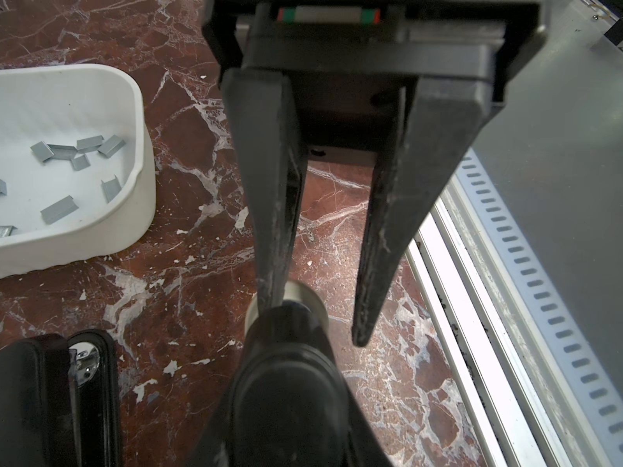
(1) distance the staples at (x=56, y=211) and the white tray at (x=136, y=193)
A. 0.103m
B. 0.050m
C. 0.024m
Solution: A
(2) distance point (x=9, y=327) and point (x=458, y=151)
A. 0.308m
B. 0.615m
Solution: A
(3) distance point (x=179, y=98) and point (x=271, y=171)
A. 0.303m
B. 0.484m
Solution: A
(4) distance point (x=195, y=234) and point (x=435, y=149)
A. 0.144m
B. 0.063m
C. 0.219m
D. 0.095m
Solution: C
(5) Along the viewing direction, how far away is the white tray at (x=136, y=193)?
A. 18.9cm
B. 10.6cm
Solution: A
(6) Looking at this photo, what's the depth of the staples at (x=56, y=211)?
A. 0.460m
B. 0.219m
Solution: B
